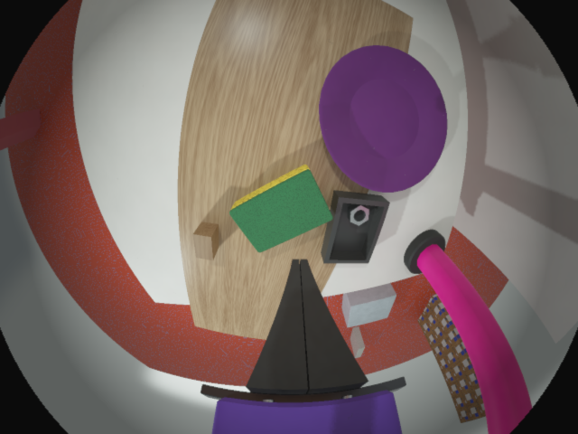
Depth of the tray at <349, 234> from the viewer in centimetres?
26.6 centimeters
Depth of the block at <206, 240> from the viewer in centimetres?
22.8 centimeters
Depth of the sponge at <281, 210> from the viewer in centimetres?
21.4 centimeters
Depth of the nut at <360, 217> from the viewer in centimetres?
24.7 centimeters
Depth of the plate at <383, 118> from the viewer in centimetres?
19.1 centimeters
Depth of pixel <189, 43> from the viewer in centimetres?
14.1 centimeters
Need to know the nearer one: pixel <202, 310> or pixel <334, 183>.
pixel <334, 183>
